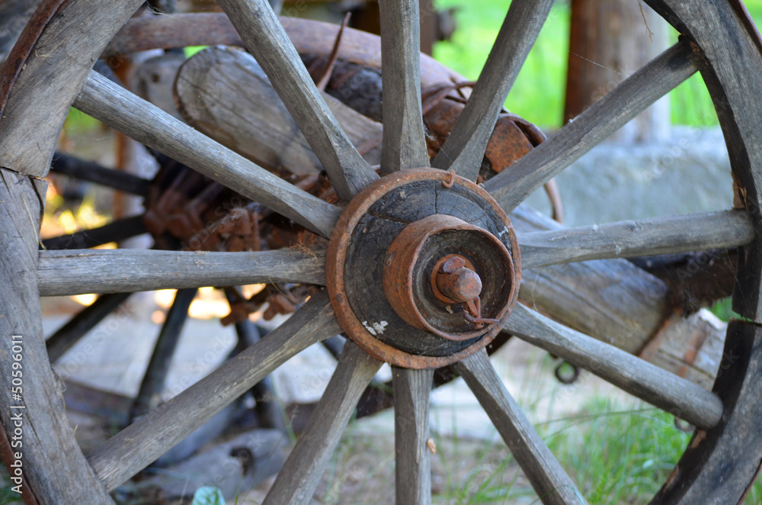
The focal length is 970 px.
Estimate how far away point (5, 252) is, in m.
0.885
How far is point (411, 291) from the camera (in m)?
0.983
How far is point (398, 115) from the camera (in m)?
1.042
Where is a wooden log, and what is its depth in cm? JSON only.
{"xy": [609, 300], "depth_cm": 132.3}
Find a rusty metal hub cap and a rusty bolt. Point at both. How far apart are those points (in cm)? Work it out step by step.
Rusty metal hub cap: pixel (422, 269), depth ≈ 100.7 cm
Rusty bolt: pixel (458, 281), depth ≈ 97.8 cm
Gap in the image plane ≈ 3.7 cm
Depth gap = 100.7 - 97.8 = 2.9 cm
Straight-line distance = sqrt(gap in the image plane^2 + depth gap^2) = sqrt(3.7^2 + 2.9^2) = 4.7 cm
